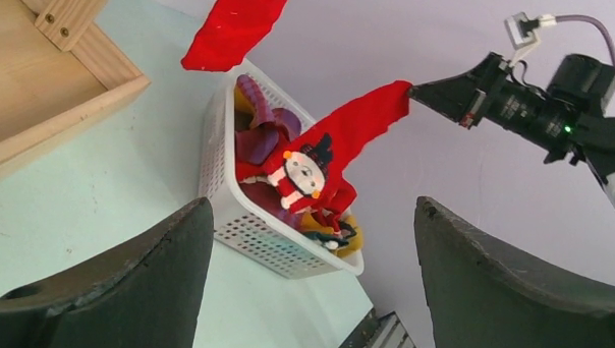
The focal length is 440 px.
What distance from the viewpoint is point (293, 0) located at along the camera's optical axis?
3.085 ft

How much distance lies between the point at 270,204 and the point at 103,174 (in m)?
0.196

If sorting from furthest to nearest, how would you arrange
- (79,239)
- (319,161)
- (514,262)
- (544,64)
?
(544,64), (319,161), (79,239), (514,262)

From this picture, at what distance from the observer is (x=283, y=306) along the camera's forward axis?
613 mm

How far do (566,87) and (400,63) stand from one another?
0.392 meters

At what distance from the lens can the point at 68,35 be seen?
0.527 m

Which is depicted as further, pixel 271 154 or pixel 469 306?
pixel 271 154

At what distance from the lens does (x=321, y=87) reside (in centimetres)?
92.7

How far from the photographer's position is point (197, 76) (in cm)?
79.8

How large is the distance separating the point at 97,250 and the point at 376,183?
0.577 m

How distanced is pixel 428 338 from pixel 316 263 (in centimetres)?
40.6

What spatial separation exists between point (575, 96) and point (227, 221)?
437mm

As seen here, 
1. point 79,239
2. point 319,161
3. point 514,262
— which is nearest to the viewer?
point 514,262

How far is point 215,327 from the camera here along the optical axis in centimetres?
49.7

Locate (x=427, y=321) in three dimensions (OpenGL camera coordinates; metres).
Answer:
(0.235, -0.288, -0.864)

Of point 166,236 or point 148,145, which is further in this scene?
point 148,145

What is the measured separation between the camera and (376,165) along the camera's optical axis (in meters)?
0.888

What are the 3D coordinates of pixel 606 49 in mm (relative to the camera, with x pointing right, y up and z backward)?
(511, 213, -721)

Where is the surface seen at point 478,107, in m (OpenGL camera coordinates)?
(0.215, 0.084, -0.541)

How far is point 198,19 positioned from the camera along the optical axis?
0.944m

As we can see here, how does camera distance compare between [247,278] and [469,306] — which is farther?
[247,278]

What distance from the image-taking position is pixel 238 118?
2.039ft

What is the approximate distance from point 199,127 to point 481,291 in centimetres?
65.5
